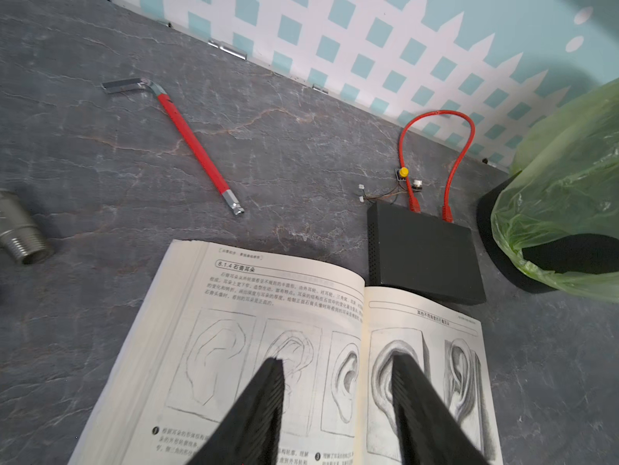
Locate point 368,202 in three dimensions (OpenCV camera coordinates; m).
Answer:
(0.084, -0.040, 0.351)

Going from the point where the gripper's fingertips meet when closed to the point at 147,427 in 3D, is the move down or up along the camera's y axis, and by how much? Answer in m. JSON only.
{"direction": "down", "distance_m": 0.077}

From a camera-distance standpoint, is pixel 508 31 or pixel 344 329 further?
pixel 508 31

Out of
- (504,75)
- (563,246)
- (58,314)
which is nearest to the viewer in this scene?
(58,314)

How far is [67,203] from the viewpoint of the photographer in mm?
239

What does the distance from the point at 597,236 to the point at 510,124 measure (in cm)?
29.3

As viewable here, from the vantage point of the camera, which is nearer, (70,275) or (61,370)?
(61,370)

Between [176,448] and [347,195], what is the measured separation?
0.277m

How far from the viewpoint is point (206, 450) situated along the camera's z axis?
6.6 cm

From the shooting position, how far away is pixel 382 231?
30.5 cm

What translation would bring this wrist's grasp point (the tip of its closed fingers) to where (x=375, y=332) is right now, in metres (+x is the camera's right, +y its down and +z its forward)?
(0.058, 0.045, 0.162)

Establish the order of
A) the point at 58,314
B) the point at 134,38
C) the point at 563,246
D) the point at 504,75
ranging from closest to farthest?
the point at 58,314 < the point at 563,246 < the point at 134,38 < the point at 504,75

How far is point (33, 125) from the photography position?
0.255m

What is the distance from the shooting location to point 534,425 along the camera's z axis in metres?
0.296

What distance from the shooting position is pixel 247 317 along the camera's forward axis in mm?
227

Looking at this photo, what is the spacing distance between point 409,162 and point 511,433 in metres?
0.357

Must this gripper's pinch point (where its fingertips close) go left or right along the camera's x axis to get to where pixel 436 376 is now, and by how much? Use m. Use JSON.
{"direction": "right", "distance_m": 0.124}

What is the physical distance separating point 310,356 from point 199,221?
0.526ft

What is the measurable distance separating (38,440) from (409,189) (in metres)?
0.414

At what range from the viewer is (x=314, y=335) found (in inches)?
8.76

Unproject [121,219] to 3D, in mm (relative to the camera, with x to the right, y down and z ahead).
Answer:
(-164, -11, 247)

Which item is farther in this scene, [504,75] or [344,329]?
[504,75]

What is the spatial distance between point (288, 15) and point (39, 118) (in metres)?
0.302

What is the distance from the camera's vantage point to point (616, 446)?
0.323 metres

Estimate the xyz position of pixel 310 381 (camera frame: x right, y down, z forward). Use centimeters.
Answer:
(0.2, 10.9, 20.7)

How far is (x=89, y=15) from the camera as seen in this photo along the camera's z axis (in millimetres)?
321

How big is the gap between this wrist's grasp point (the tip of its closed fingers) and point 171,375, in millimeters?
168
